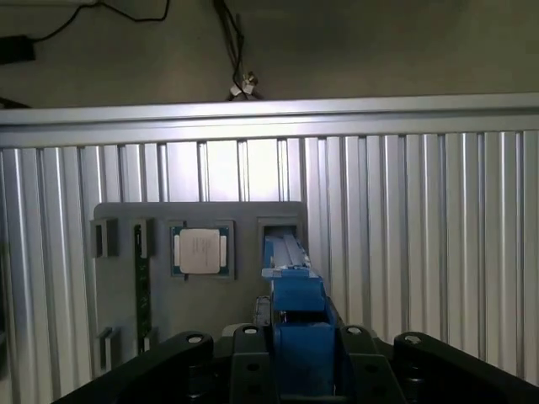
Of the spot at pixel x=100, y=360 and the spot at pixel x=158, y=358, the spot at pixel x=100, y=360 is lower.
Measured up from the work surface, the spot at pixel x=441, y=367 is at 24.0 cm.
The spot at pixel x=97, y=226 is 2.8 cm above the work surface.
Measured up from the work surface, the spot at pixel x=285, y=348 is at 22.2 cm.
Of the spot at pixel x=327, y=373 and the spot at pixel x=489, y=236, the spot at pixel x=489, y=236 is lower.
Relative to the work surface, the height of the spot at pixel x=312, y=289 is 20.9 cm.
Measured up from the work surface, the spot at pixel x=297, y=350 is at 22.2 cm.
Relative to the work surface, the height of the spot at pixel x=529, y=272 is 0.0 cm.
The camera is 32.8 cm above the work surface.
